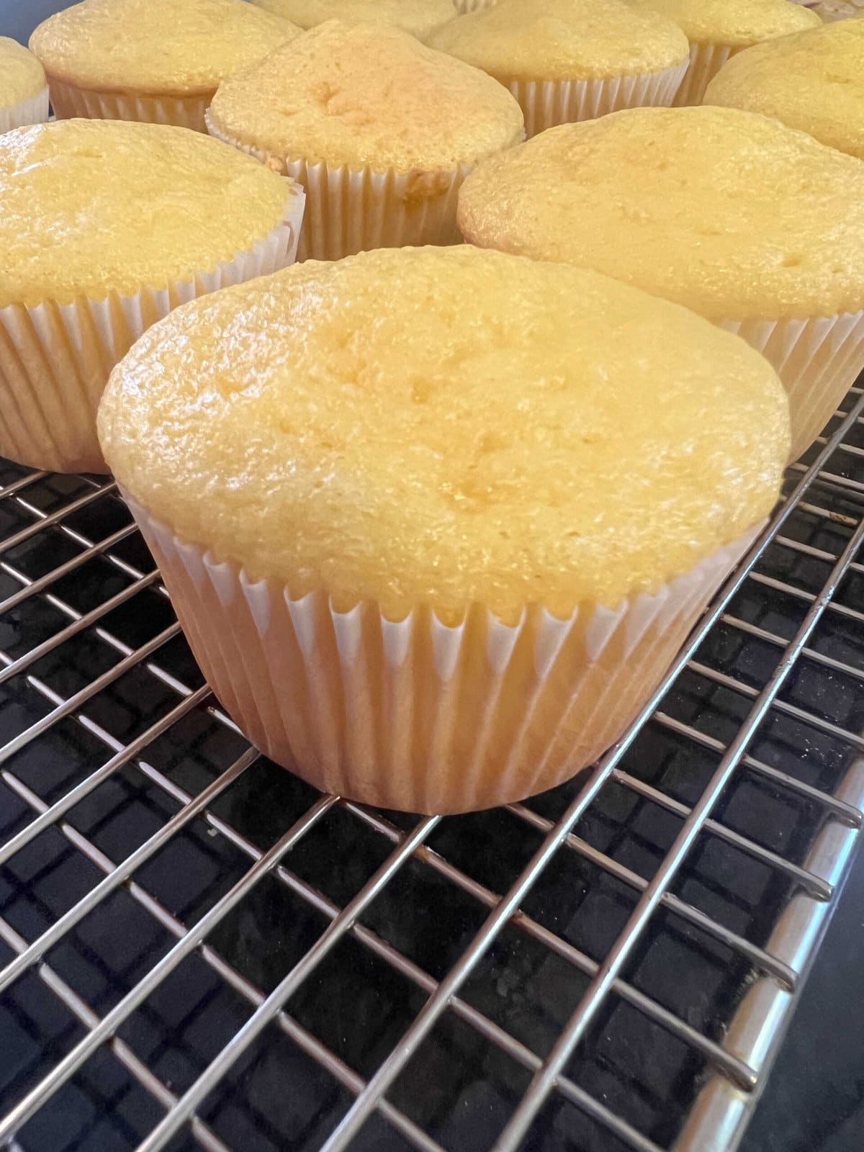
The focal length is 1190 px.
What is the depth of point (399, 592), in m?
0.121
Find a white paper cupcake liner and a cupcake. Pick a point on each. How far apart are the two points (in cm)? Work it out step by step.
White paper cupcake liner: at (426, 681), depth: about 13.0 cm
Cupcake: at (441, 508), depth: about 12.4 cm
Difference across the image: about 1.9 cm
Depth difference = 13.0 - 12.4 = 0.6 cm
Straight-line distance = sqrt(difference across the image^2 + depth difference^2) = sqrt(1.9^2 + 0.6^2) = 2.0 cm
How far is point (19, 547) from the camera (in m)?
0.183
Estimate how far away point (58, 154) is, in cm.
18.0
